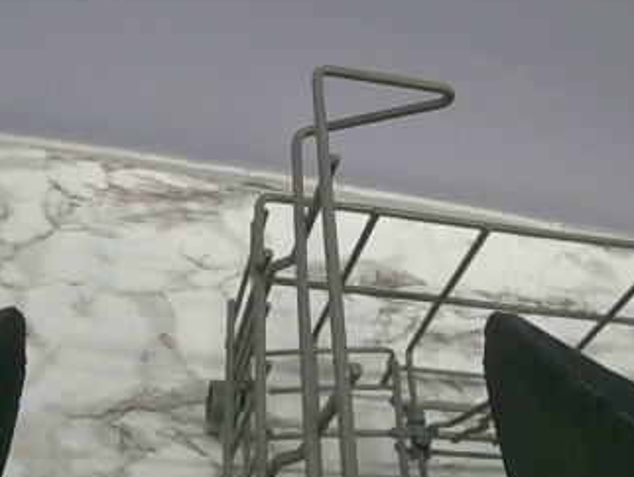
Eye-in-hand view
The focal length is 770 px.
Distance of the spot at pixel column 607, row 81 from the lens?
57.5 centimetres
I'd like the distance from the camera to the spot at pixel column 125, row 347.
49.5 centimetres
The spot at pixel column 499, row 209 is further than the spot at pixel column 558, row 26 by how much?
13.1 centimetres
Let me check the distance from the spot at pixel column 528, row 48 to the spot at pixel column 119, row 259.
32.6 centimetres
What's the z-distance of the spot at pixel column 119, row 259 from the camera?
54.0 centimetres
